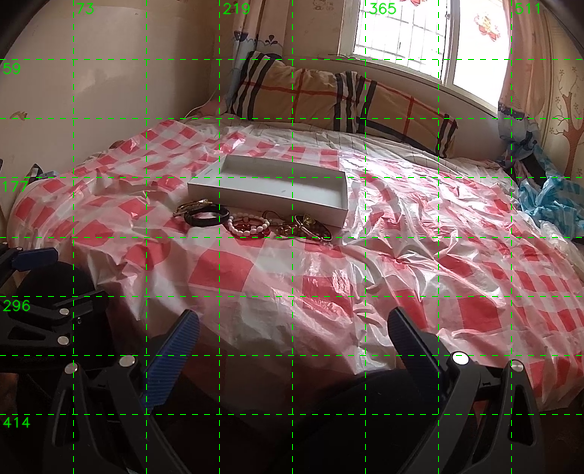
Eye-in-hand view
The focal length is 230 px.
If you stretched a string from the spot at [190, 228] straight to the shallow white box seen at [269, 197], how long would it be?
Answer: I get 14.0 centimetres.
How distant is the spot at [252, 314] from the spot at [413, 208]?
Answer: Close to 39.1 centimetres.
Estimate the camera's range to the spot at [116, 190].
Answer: Depth: 38.2 centimetres.
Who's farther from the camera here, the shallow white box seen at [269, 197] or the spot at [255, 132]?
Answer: The more distant is the spot at [255, 132].
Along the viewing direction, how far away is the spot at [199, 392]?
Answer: 17.1 centimetres or so.
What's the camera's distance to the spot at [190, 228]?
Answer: Approximately 30.6 centimetres.
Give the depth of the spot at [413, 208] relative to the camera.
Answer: Close to 42.9 centimetres.
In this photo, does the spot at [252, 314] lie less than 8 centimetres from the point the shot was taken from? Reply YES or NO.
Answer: NO
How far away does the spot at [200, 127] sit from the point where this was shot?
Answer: I'd estimate 91.2 centimetres.
